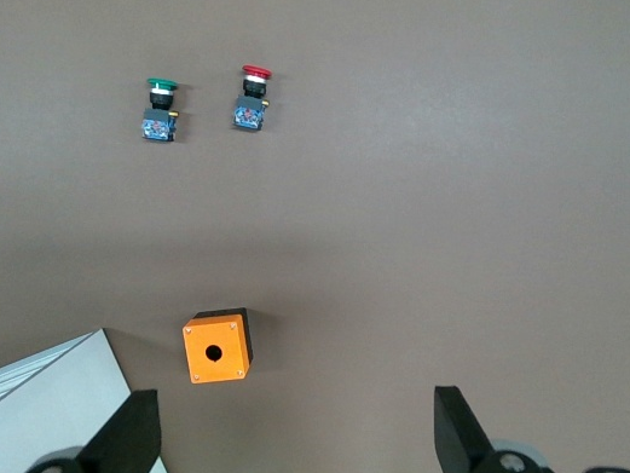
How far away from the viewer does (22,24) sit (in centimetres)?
62.3

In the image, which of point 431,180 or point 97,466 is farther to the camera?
point 431,180

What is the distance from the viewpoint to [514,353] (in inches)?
25.88

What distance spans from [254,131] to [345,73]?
143 mm

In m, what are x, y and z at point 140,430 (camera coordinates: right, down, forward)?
(-0.051, 0.056, 0.138)

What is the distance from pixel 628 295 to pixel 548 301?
111mm

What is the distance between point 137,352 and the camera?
0.686 meters

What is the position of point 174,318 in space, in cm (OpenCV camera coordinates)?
(-20.0, 11.7, 67.6)

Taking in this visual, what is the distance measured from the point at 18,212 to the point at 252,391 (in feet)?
1.366

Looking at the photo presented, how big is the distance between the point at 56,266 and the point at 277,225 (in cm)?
32.3

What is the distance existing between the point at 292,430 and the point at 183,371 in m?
0.180

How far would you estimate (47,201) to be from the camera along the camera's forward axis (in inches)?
25.95

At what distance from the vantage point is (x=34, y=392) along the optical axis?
19.97 inches

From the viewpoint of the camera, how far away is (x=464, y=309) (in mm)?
651

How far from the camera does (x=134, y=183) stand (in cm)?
64.9

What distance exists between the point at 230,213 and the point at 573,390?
0.549m

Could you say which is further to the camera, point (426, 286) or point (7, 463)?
point (426, 286)

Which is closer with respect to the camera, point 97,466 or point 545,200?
point 97,466

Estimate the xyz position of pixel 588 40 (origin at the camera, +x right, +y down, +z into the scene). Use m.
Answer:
(0.356, -0.255, 0.588)

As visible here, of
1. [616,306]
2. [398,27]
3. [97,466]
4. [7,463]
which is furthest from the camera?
[616,306]

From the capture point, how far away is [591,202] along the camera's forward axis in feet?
2.032

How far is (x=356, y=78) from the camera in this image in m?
0.612

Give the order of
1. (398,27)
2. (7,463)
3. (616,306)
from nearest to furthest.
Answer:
(7,463) < (398,27) < (616,306)
